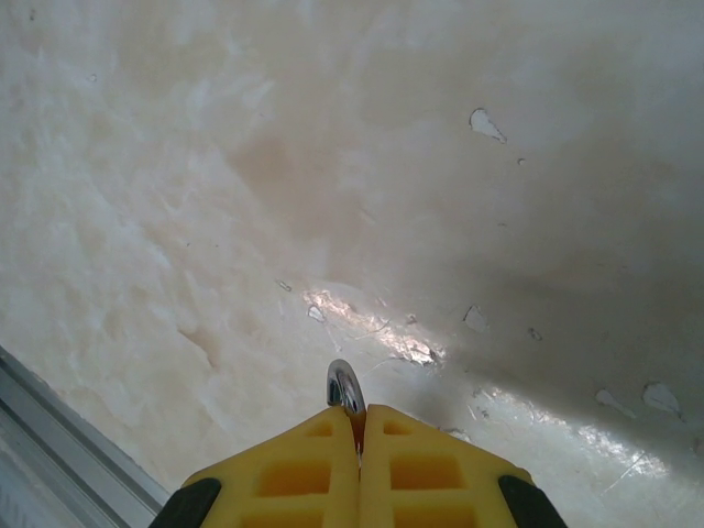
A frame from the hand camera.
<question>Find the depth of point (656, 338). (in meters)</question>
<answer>0.103 meters</answer>
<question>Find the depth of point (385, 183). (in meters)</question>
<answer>0.132 meters</answer>
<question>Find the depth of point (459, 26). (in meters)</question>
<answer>0.117 meters</answer>
